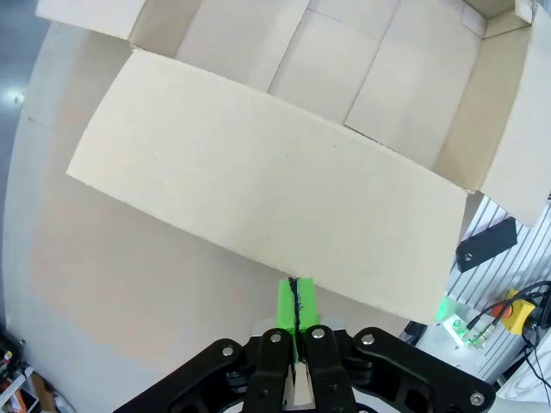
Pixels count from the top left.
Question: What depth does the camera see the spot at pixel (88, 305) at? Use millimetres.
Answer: roughly 437 millimetres

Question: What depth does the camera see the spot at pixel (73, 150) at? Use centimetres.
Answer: roughly 37.1 centimetres

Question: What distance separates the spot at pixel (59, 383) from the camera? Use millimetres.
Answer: roughly 1710 millimetres

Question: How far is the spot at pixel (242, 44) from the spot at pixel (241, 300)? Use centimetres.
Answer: roughly 32.8 centimetres

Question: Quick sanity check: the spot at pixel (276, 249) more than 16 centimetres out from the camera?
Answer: yes

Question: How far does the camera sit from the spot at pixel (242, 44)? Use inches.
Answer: roughly 12.8 inches

